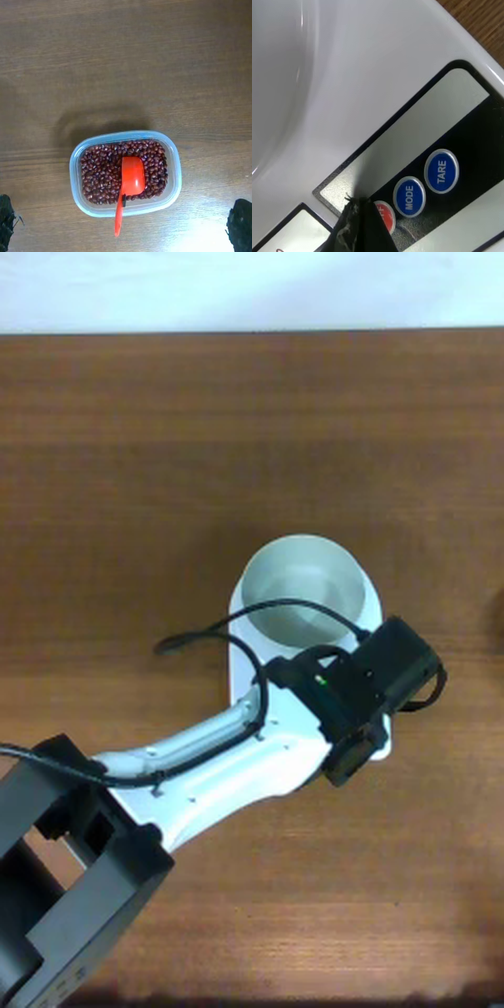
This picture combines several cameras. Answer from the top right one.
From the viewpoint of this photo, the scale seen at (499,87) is 0.080 metres away.
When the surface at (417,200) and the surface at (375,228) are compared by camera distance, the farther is the surface at (417,200).
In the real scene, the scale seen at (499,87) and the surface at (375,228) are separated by 0.053 metres, point to point.
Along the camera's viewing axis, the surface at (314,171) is 0.095 metres out.
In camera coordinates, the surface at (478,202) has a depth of 0.091 metres.
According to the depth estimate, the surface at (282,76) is 0.076 metres from the camera.
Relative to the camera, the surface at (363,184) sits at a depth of 0.094 metres.
